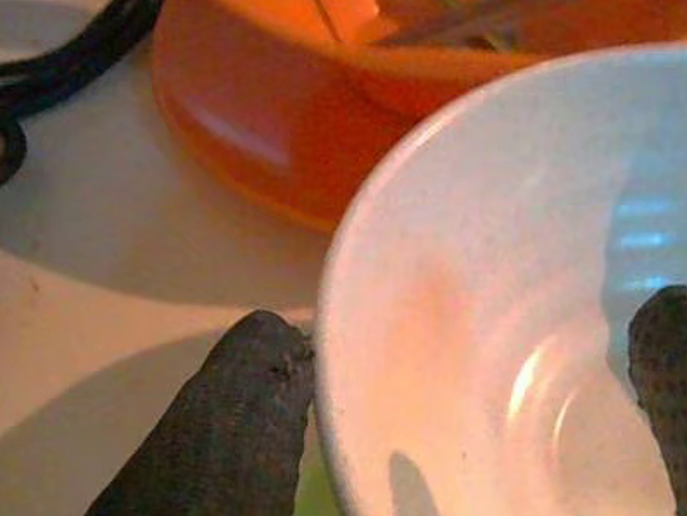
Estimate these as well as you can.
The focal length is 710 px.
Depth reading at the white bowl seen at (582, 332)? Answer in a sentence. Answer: The scene depth at the white bowl seen at (582, 332) is 166 millimeters.
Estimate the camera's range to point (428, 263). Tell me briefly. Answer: The distance between the lens and point (428, 263) is 139 millimeters.
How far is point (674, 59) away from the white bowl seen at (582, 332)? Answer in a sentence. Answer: Going straight from point (674, 59) to the white bowl seen at (582, 332) covers 65 millimeters.
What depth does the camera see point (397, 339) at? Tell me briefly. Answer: Point (397, 339) lies at roughly 130 millimeters from the camera.
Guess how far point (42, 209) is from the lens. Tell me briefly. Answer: Point (42, 209) appears at a camera distance of 232 millimeters.
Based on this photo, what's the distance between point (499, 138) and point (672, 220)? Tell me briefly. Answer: As the crow flies, point (499, 138) to point (672, 220) is 50 millimeters.
